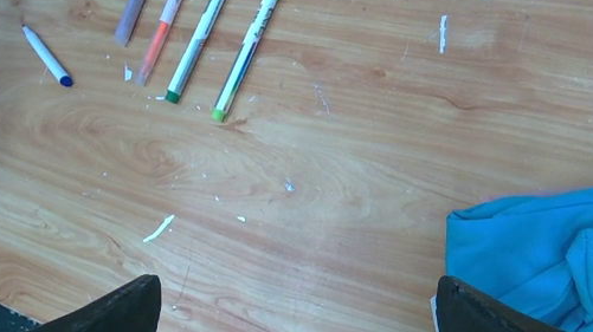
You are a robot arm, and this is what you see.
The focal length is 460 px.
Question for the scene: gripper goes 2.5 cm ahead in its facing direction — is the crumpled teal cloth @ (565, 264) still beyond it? Yes.
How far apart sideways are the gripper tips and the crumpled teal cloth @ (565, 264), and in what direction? 14.6 cm to the right.
